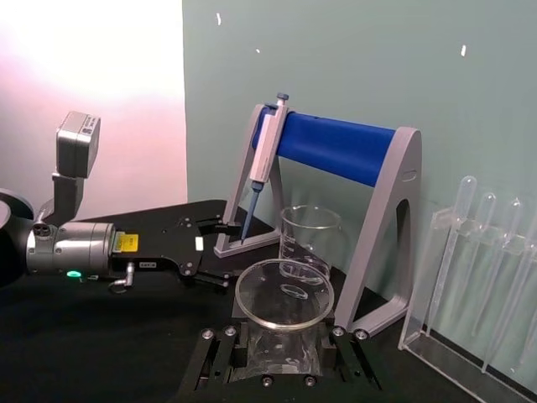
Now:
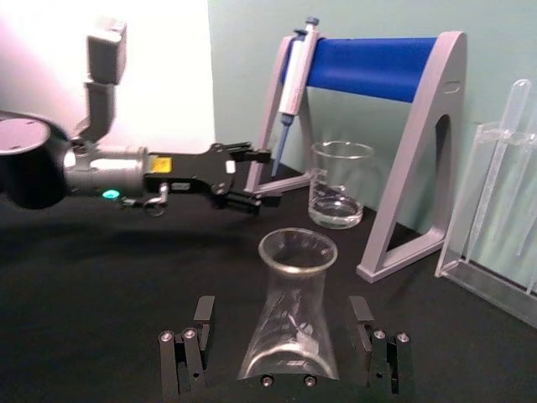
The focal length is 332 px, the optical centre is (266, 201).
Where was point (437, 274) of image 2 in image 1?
[400, 347]
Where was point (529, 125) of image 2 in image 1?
[477, 216]
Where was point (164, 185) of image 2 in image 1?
[131, 266]
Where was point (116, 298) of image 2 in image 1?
[72, 384]
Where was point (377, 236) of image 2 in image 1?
[342, 312]
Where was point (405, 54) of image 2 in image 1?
[367, 141]
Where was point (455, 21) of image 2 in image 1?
[411, 108]
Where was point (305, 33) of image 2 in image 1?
[276, 107]
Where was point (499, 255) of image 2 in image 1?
[457, 327]
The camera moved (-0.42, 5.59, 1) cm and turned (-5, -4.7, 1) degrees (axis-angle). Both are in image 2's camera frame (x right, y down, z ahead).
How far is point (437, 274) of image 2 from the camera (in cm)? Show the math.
Match in image 1: (400, 347)
Lens distortion: small
With the camera's turn undone = (400, 347) rotated by (5, 4.7, -1) degrees = (430, 316)
Parallax in y = 316 - 274 = 42 px
Pixels from centre = 316 - 201 = 115 px
Depth = (focal length * move down - pixels from centre * move ahead) / parallax = (332 * 5.59 - 115 * 1) / 42 = (1855.88 - 115) / 42 = 1740.88 / 42 = 41.4 cm
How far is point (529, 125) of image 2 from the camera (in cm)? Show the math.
Match in image 1: (477, 216)
Lens distortion: small
With the camera's turn undone = (477, 216) rotated by (5, 4.7, -1) degrees = (518, 183)
Parallax in y = 183 - 125 = 58 px
Pixels from centre = 183 - 201 = -18 px
Depth = (focal length * move down - pixels from centre * move ahead) / parallax = (332 * 5.59 - (-18) * 1) / 58 = (1855.88 - (-18)) / 58 = 1873.88 / 58 = 32.3 cm
